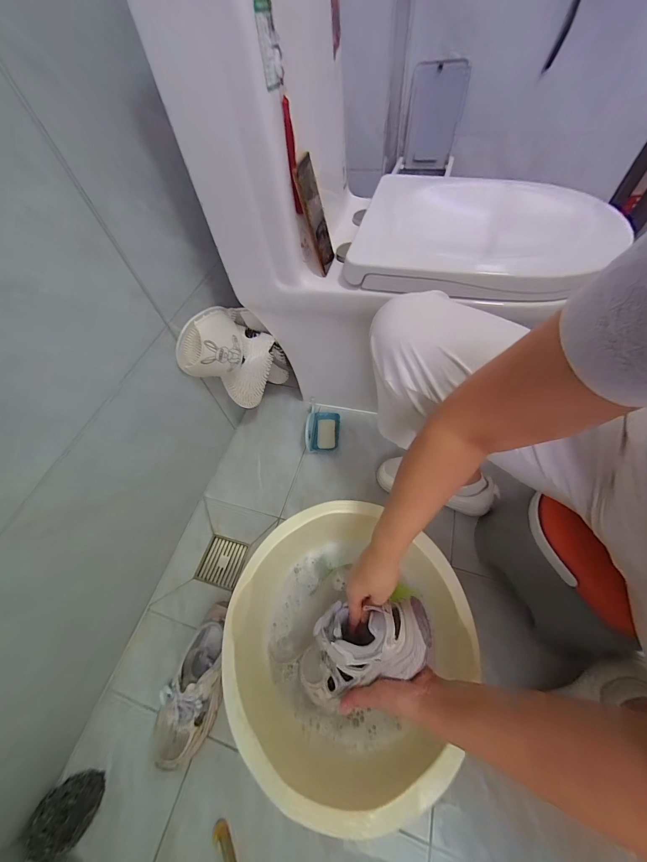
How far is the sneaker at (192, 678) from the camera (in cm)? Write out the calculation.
Edges: (213, 606), (184, 766)
Physical span parallel to the image plane ~ 29.9 cm
Span in the image = sqrt((213 - 184)**2 + (766 - 606)**2) = 163 px
Focal length ~ 300 px
Depth = focal length * physical span / span in the image = 300 * 29.9 / 163 = 55.0 cm
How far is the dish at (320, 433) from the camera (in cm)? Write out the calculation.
Edges: (320, 410), (320, 452)
Physical span parallel to the image plane ~ 11.5 cm
Span in the image = 452 - 410 = 42 px
Depth = focal length * physical span / span in the image = 300 * 11.5 / 42 = 82.1 cm
